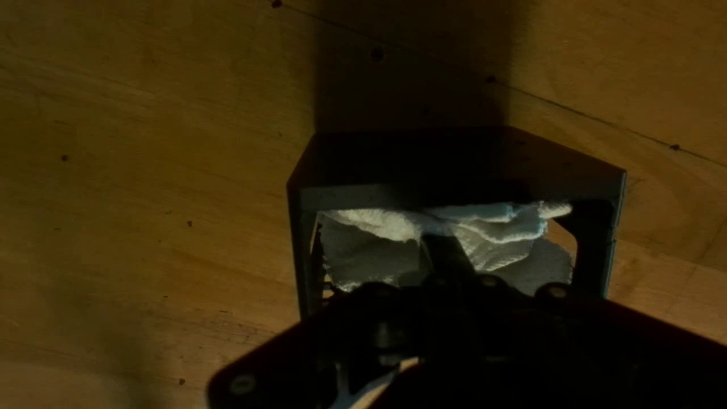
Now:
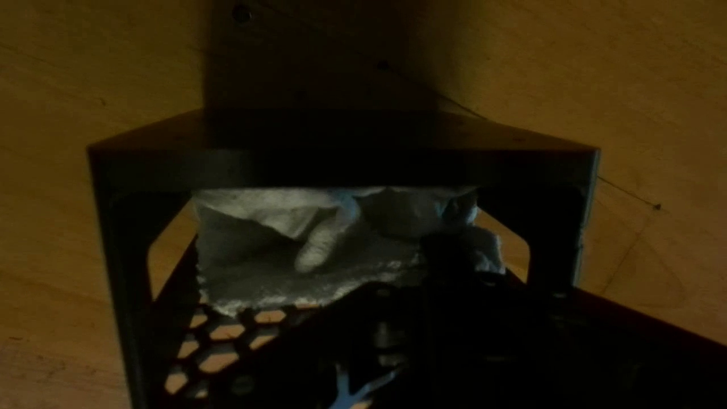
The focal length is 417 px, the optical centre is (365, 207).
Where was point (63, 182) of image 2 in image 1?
[253, 195]
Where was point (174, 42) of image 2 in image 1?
[329, 84]
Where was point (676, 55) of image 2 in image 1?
out of view
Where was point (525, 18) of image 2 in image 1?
[614, 23]
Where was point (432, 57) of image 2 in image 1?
[532, 67]
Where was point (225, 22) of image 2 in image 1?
[365, 63]
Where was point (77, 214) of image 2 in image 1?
[263, 218]
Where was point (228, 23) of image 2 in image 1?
[367, 64]
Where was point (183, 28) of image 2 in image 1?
[334, 72]
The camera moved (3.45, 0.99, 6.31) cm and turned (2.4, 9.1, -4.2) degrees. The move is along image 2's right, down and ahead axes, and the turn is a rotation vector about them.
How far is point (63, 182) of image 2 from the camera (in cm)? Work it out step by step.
Same point in image 1: (253, 195)
Lens distortion: small
With the camera's turn undone = (253, 195) rotated by (-2.4, -9.1, 4.2) degrees = (179, 201)
Disparity in x = 179 - 63 = 116 px
Pixels from centre = 179 - 365 = -186 px
Depth = (focal length · move right - pixels from centre · move ahead) / disparity = (417 · 3.45 - (-186) · 6.31) / 116 = (1438.65 - (-1173.66)) / 116 = 2612.31 / 116 = 22.5 cm
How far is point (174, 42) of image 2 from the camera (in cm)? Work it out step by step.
Same point in image 1: (329, 84)
Lens distortion: small
With the camera's turn undone = (329, 84) rotated by (-2.4, -9.1, 4.2) degrees = (270, 95)
Disparity in x = 270 - 174 = 96 px
Pixels from centre = 270 - 365 = -95 px
Depth = (focal length · move right - pixels from centre · move ahead) / disparity = (417 · 3.45 - (-95) · 6.31) / 96 = (1438.65 - (-599.45)) / 96 = 2038.1 / 96 = 21.2 cm
